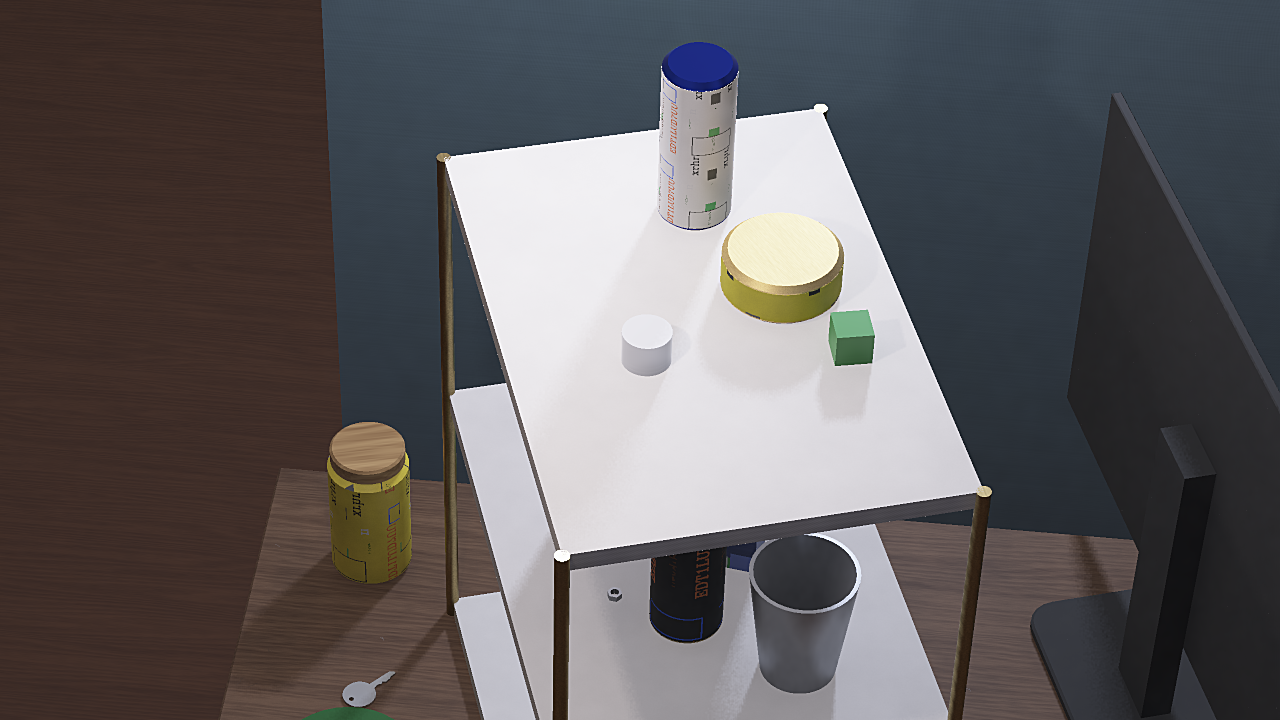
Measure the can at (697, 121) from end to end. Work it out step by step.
True size ≈ 13.8 cm
Endpoints: (694, 229), (700, 42)
Size in pixels = √((700 - 694)² + (229 - 42)²) = 187 px
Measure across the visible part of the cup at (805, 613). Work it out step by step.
True size ≈ 7.0 cm
Endpoints: (754, 619), (852, 608)
Size in pixels = √((852 - 754)² + (619 - 608)²) = 99 px
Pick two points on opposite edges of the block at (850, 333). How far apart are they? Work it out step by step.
True size ≈ 3.6 cm
Endpoints: (849, 311), (853, 364)
Size in pixels = √((853 - 849)² + (364 - 311)²) = 53 px
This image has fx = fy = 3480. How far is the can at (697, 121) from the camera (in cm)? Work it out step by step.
Distance from the camera = focal length × true size / size in pixels = 3480 × 13.8 / 187 = 256.8 cm
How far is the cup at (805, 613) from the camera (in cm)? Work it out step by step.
Distance from the camera = focal length × true size / size in pixels = 3480 × 7.0 / 99 = 246.1 cm
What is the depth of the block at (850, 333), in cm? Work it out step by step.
Distance from the camera = focal length × true size / size in pixels = 3480 × 3.6 / 53 = 236.4 cm
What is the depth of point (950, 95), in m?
3.07
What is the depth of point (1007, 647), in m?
2.84
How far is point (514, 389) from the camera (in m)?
2.35
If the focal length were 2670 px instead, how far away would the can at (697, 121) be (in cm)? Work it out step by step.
Distance from the camera = focal length × true size / size in pixels = 2670 × 13.8 / 187 = 197.0 cm
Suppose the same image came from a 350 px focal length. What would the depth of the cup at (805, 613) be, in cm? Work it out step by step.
Distance from the camera = focal length × true size / size in pixels = 350 × 7.0 / 99 = 24.7 cm
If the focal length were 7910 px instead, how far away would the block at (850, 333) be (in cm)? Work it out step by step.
Distance from the camera = focal length × true size / size in pixels = 7910 × 3.6 / 53 = 537.3 cm
